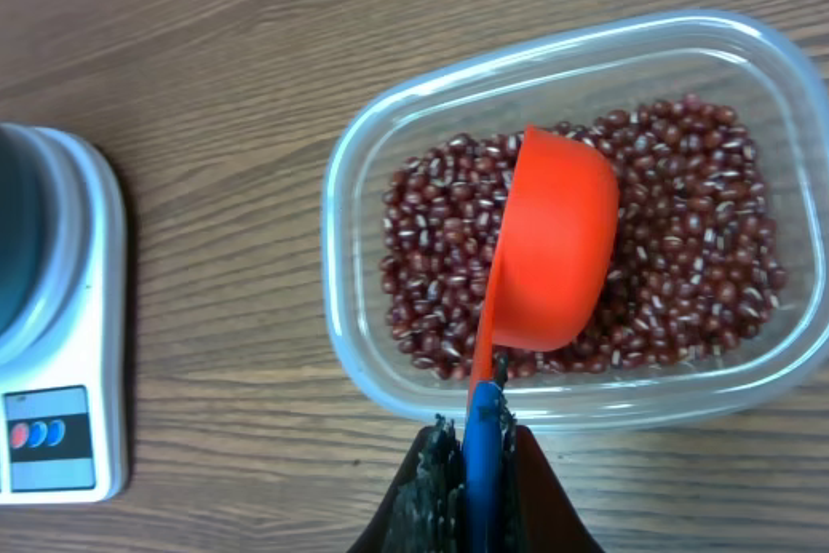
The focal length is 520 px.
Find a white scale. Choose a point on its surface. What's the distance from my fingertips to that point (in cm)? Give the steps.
Where the fingertips would meet: at (489, 453), depth ~ 9.5 cm
White scale: at (53, 360), depth ~ 28.5 cm
Forward = object depth - fingertip depth = 28.5 - 9.5 = 19.0 cm
Right of the fingertips ~ -24.2 cm
Down from the fingertips ~ 1.9 cm
Total distance = sqrt(forward**2 + right**2 + down**2) = sqrt(19.0**2 + (-24.2)**2 + 1.9**2) = 30.8 cm
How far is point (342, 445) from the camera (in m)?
0.25
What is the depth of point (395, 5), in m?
0.28
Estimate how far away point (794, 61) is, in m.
0.14
